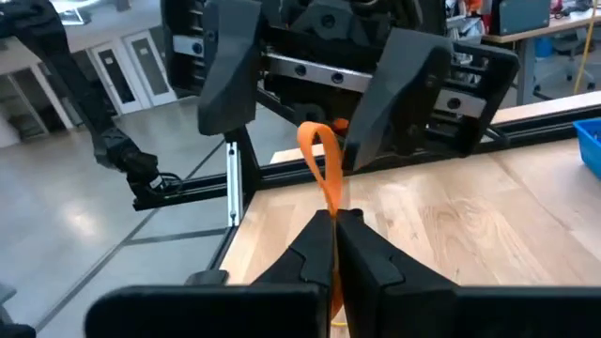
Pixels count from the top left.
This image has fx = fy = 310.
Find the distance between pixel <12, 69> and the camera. About 14.7 feet
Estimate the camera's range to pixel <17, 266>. About 7.7 feet
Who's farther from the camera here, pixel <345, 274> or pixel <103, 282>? Pixel <103, 282>
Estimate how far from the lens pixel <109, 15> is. About 14.9 feet
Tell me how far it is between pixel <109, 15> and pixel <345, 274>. About 19.1 feet
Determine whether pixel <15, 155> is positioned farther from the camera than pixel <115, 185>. Yes
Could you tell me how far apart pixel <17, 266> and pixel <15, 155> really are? About 11.1 feet
